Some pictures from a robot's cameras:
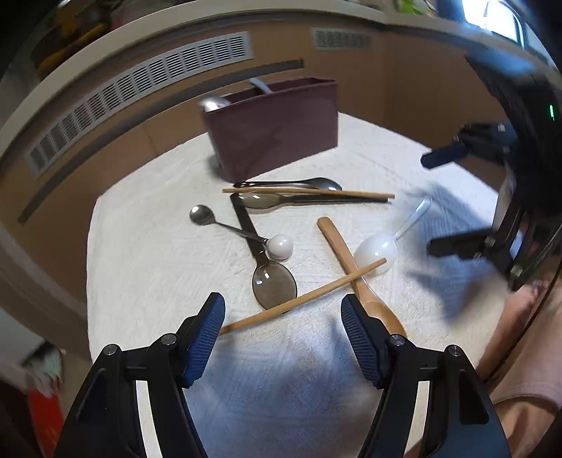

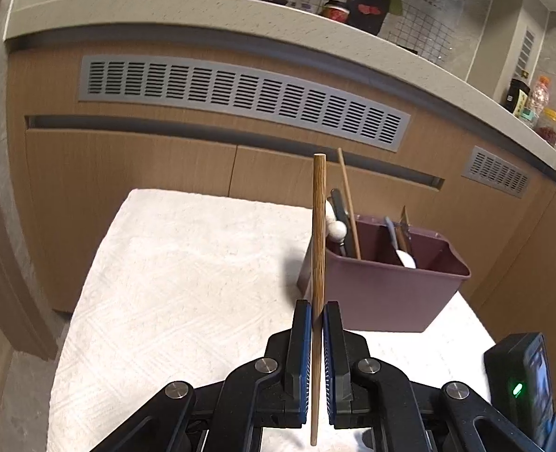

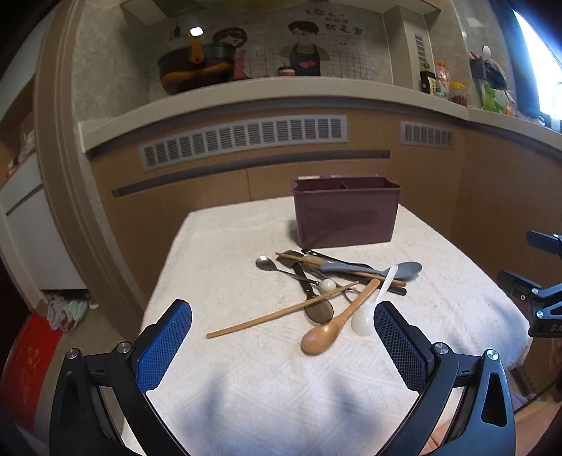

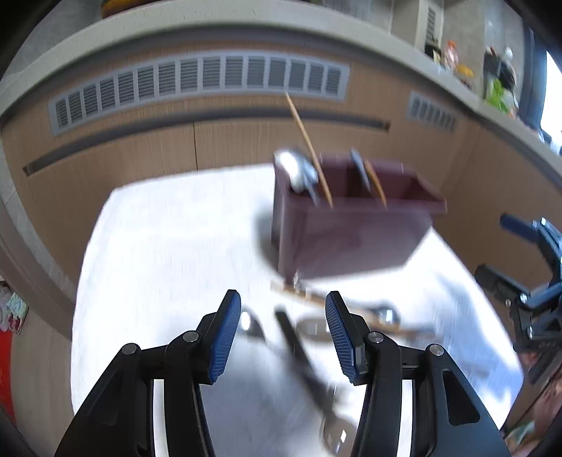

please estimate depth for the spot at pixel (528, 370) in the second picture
3.6 inches.

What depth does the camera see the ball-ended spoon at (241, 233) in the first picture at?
8.4 inches.

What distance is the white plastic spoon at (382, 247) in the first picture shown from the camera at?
6.7 inches.

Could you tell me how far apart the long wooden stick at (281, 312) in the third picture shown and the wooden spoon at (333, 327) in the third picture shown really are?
2.6 inches.

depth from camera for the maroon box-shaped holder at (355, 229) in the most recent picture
7.0 inches.

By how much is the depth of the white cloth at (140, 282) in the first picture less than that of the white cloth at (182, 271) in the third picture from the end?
5.6 inches.

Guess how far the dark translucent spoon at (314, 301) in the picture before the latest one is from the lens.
10.2 inches.

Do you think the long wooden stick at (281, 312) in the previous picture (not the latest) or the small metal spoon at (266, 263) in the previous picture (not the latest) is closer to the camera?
The long wooden stick.

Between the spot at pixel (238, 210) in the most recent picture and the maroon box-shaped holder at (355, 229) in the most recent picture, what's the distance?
7.1 inches.

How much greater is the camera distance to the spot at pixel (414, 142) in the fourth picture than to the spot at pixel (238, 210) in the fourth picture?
7.1 inches.

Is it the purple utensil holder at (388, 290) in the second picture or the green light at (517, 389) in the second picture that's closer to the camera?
The green light.

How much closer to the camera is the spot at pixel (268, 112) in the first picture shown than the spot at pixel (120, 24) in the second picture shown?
3.7 inches.

